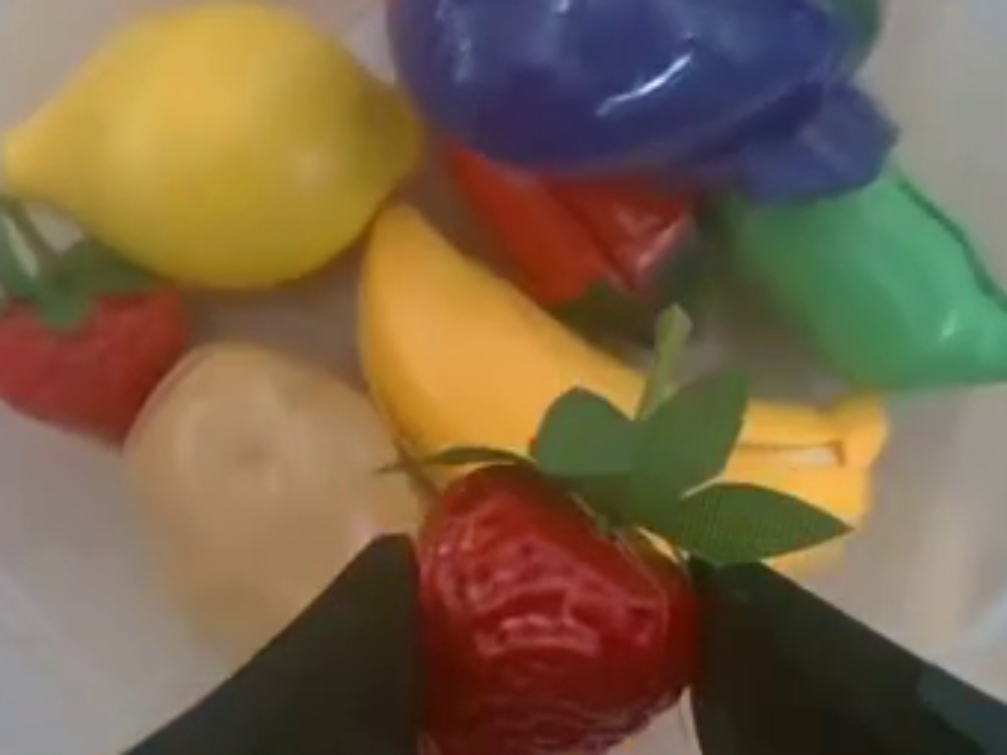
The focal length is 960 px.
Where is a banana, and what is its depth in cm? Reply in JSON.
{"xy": [472, 356], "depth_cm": 14.9}
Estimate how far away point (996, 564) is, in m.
0.19
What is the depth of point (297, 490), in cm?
14.3
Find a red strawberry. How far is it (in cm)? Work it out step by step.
Position in the image: (555, 599)
Endpoints: (422, 634), (698, 629)
Apparent size = √((698 - 422)² + (634 - 629)²) = 276 px
Physical size ≈ 2.7 cm
Distance = focal length · physical size / apparent size = 960 · 2.7 / 276 = 9.4 cm
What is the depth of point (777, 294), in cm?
15.8
